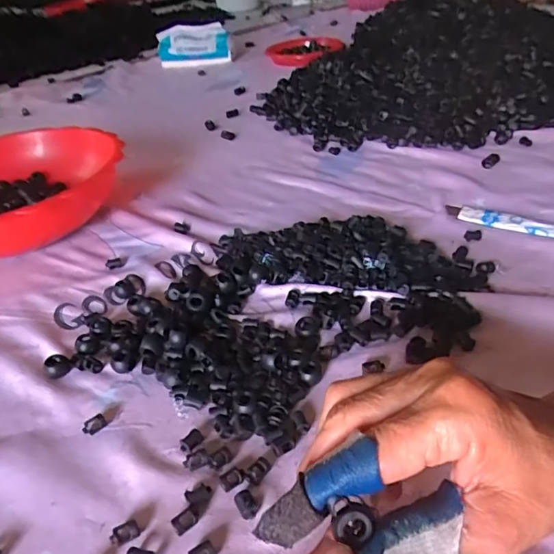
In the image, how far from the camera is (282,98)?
2.490 ft

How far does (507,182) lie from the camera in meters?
0.521

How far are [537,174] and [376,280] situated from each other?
0.256 meters

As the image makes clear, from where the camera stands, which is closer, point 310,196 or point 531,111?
point 310,196

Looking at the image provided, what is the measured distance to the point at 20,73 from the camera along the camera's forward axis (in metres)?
1.059

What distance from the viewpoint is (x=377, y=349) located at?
0.361m

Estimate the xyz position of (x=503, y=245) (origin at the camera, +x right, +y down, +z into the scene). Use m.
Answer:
(0.200, -0.027, 0.443)

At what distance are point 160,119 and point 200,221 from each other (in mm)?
347

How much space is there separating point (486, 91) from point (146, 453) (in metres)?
0.600

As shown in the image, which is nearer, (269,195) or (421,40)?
(269,195)

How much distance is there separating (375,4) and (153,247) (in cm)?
109.6

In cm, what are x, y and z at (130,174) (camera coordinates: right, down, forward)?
(-18.4, -13.0, 63.3)

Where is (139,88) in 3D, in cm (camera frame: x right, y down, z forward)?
(-25.9, -35.5, 94.6)

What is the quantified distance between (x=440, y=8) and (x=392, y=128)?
0.337 meters

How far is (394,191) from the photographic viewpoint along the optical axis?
54.2 centimetres

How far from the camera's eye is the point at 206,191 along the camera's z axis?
590 millimetres

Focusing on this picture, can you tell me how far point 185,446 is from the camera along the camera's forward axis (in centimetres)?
30.6

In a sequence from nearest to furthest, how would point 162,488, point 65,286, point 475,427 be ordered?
1. point 475,427
2. point 162,488
3. point 65,286

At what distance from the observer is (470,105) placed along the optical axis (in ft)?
2.108

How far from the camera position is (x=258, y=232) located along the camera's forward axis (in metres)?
0.492

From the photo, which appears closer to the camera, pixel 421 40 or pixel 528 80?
pixel 528 80

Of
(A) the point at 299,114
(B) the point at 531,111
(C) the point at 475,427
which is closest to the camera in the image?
(C) the point at 475,427

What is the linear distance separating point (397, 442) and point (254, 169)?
47.7 cm
